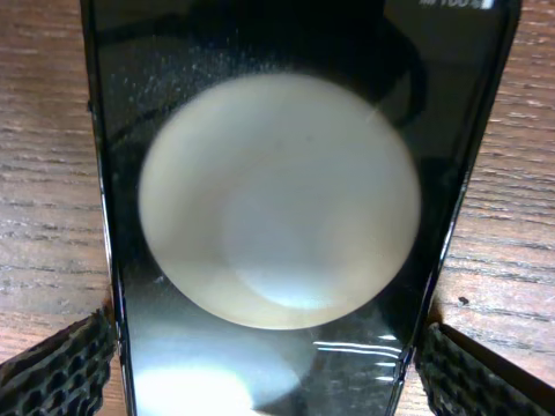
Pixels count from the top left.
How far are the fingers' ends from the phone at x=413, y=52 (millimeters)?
73

